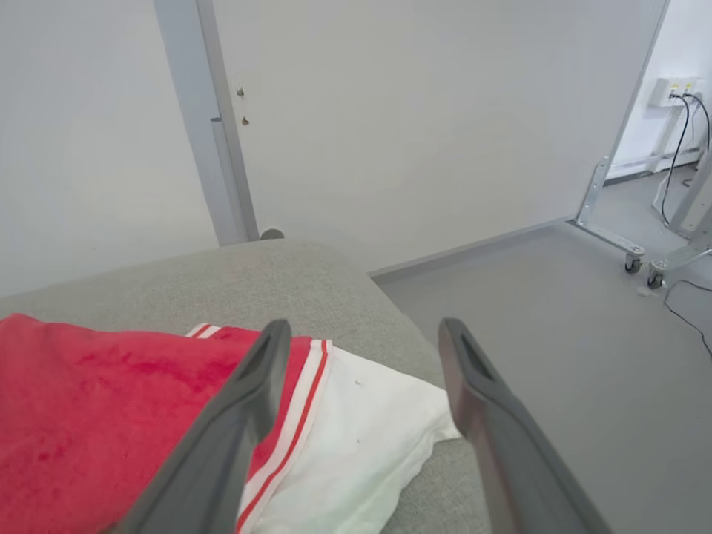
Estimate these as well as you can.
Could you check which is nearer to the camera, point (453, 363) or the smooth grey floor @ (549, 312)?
point (453, 363)
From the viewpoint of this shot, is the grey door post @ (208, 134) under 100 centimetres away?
yes
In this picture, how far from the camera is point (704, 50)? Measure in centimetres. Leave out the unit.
129.3
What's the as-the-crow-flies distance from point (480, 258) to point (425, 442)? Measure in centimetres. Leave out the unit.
98.5
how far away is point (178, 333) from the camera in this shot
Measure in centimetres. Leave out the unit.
30.4
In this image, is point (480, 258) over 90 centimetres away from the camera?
yes
